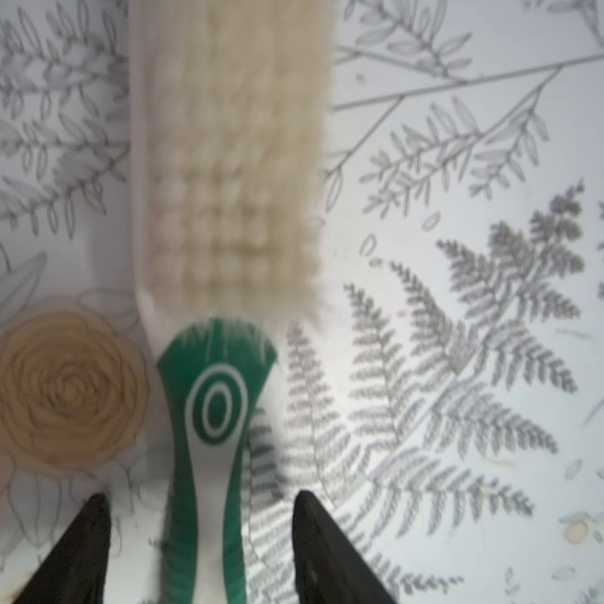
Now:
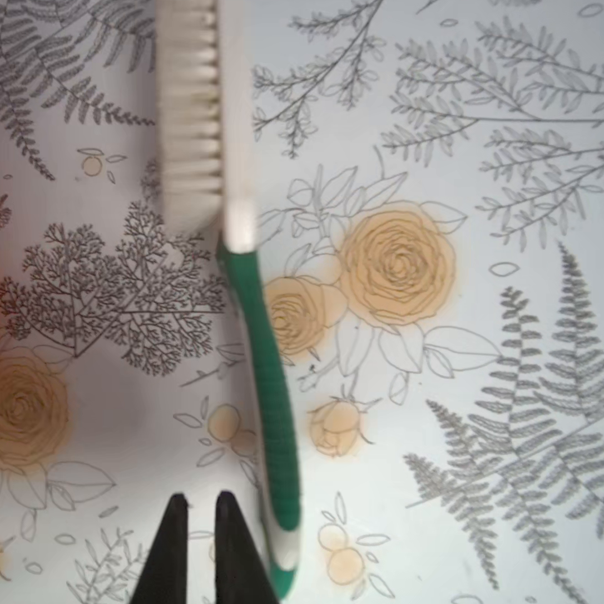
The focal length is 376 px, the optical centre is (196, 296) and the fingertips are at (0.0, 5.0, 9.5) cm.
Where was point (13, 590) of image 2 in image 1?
out of view
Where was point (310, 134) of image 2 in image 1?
out of view
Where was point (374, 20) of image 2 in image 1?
out of view
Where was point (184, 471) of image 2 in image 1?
out of view
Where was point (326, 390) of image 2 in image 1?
[19, 569]
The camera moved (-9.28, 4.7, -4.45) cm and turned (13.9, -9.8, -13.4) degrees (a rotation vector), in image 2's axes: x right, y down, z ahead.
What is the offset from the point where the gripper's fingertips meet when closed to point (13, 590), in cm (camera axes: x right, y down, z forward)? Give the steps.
Match in image 1: out of view, so can't triangulate
Depth by eye ≈ 13.8 cm
Right of the camera ≈ -6.8 cm
Down from the camera ≈ 10.1 cm
Offset = (right, down, depth) - fingertips = (-6.8, 10.1, 13.8) - (0.0, 5.0, 9.5) = (-6.8, 5.1, 4.3) cm
Between the fingers? no
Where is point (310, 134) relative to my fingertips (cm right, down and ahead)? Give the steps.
Match in image 1: out of view, so can't triangulate
Depth by eye ≈ 13.6 cm
Right of the camera ≈ 4.1 cm
Down from the camera ≈ -5.5 cm
Offset = (right, down, depth) - fingertips = (4.1, -5.5, 13.6) - (0.0, 5.0, 9.5) = (4.1, -10.5, 4.1) cm
Between the fingers? no
